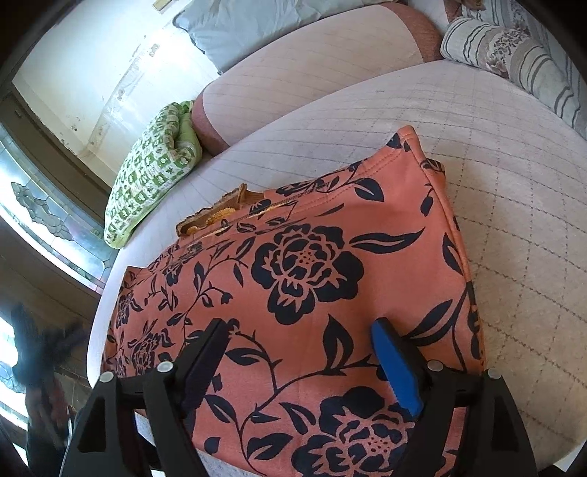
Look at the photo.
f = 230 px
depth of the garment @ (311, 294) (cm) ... 13.1
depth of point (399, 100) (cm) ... 27.1
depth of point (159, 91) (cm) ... 64.9
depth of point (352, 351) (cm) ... 10.4
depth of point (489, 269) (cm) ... 10.5
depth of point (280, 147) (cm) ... 37.4
